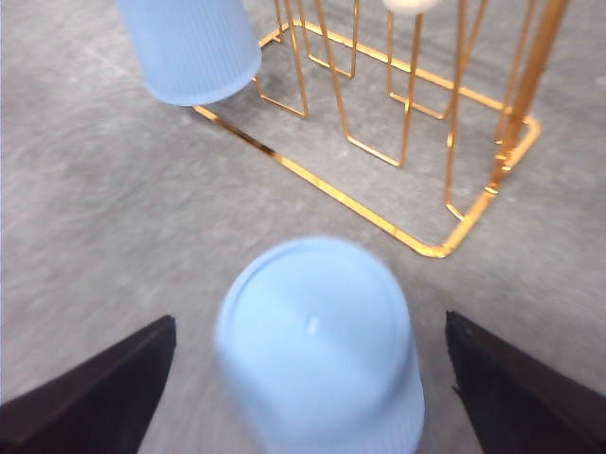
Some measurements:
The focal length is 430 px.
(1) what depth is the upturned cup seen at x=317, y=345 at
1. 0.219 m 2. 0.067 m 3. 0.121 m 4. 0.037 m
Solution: 3. 0.121 m
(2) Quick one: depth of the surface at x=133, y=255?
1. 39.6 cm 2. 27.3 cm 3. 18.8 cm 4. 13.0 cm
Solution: 2. 27.3 cm
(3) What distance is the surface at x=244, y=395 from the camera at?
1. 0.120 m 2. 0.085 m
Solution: 1. 0.120 m
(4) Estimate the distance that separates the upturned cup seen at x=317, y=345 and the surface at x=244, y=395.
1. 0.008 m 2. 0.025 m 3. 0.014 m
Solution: 2. 0.025 m
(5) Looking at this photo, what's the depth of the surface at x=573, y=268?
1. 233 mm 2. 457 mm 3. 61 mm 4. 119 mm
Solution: 1. 233 mm
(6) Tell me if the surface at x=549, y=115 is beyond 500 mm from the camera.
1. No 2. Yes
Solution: 1. No
